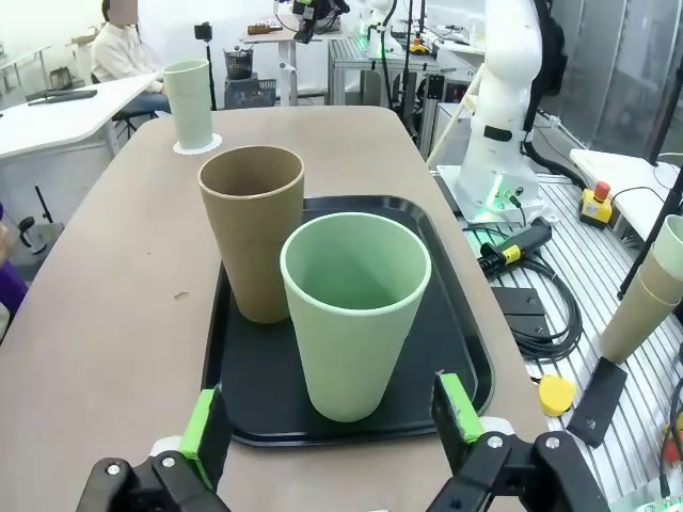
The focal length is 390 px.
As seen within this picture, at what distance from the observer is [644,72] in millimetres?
1794

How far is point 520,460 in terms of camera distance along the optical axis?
0.09 meters

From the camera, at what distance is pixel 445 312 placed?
1.277 feet

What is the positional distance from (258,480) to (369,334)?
0.523ft

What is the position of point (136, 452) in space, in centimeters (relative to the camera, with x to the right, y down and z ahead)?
(-16.6, 15.8, 26.7)

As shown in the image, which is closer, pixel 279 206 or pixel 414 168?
pixel 279 206

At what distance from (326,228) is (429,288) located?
210mm

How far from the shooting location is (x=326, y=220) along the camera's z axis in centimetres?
23.9

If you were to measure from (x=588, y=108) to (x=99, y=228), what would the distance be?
3.25m

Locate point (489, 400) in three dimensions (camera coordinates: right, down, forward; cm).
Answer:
(13.4, 11.9, 30.5)

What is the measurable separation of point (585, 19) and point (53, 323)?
346.2 centimetres

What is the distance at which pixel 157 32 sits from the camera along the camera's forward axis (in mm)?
2445

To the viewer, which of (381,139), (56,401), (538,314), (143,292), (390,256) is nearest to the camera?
(390,256)

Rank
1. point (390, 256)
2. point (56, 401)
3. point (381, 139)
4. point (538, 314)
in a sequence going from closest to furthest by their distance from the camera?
1. point (390, 256)
2. point (56, 401)
3. point (538, 314)
4. point (381, 139)

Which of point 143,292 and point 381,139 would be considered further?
point 381,139

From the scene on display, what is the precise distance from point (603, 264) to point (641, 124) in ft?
7.28

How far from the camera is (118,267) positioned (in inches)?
17.09

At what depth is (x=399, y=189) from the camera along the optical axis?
585 millimetres

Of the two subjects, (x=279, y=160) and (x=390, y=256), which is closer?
(x=390, y=256)

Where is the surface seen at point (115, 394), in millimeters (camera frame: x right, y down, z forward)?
(-204, 121, 306)

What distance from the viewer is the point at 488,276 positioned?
2.121 ft

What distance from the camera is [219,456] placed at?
11.3cm

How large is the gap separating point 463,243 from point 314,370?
308 mm
